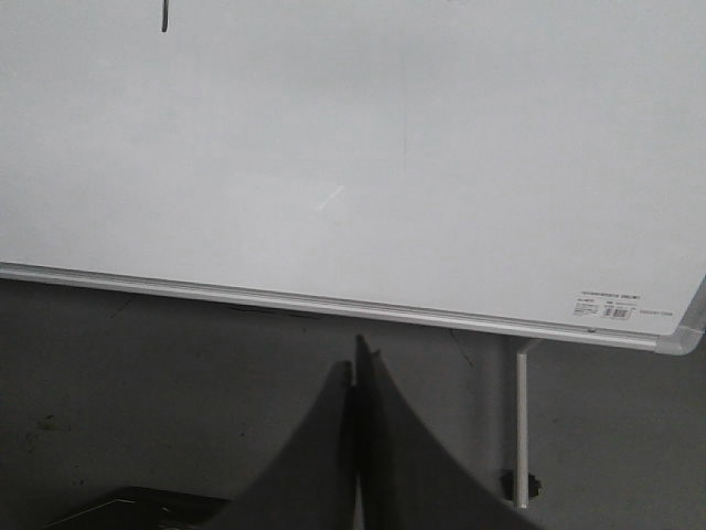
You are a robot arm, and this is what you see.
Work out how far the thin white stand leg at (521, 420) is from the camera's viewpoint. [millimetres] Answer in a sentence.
The distance between the lens and the thin white stand leg at (521, 420) is 985 millimetres.
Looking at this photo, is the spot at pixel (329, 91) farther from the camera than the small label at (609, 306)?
no
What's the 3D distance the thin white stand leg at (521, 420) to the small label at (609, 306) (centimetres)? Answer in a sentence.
The estimated distance from the small label at (609, 306) to the thin white stand leg at (521, 420) is 61.7 centimetres.
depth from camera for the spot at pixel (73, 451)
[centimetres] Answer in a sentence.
The estimated depth of the spot at pixel (73, 451) from the camera is 106.9 centimetres.
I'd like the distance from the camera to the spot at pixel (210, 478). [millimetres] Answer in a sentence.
The distance from the camera to the spot at pixel (210, 478) is 1050 millimetres.
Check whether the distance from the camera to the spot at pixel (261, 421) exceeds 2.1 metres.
no
